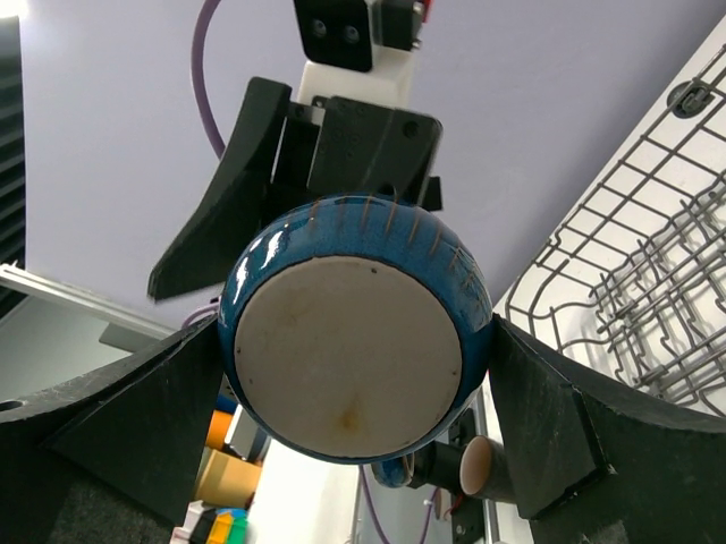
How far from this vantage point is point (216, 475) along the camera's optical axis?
269.5 cm

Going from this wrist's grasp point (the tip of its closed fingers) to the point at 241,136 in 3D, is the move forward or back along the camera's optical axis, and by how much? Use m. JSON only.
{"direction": "forward", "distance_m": 0.062}

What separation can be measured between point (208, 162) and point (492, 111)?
0.446 metres

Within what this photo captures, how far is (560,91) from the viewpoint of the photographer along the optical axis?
623 mm

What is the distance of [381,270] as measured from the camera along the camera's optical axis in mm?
108

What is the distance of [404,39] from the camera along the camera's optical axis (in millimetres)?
216

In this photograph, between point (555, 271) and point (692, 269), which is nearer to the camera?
point (692, 269)

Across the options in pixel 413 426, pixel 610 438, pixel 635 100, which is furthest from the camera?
pixel 635 100

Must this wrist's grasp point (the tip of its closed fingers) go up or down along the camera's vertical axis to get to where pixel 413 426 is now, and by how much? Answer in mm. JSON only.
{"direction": "down", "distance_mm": 25}

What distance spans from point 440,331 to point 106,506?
7.8cm

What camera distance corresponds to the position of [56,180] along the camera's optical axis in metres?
0.759

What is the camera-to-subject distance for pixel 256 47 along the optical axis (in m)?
0.606

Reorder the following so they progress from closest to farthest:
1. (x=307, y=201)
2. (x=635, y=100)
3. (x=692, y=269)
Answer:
(x=307, y=201) → (x=692, y=269) → (x=635, y=100)

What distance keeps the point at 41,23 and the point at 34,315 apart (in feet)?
11.049

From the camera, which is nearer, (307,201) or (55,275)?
(307,201)

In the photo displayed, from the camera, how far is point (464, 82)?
24.83 inches

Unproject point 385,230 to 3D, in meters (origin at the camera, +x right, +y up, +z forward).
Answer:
(0.003, 0.010, 0.111)

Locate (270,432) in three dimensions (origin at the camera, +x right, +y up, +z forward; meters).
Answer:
(-0.029, -0.047, 0.127)

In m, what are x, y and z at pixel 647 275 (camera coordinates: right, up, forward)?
(0.295, -0.007, 0.475)

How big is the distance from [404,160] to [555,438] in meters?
0.145

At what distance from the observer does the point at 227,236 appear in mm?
207

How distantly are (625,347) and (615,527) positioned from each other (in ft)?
1.511

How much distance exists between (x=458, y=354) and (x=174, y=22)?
66.7 centimetres

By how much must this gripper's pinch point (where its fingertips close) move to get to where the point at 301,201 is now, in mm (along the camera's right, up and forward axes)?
(-32, 54, 86)

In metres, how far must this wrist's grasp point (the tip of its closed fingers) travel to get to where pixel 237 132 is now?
0.121

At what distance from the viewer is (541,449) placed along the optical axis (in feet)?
0.311

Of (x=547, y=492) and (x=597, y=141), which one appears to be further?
(x=597, y=141)
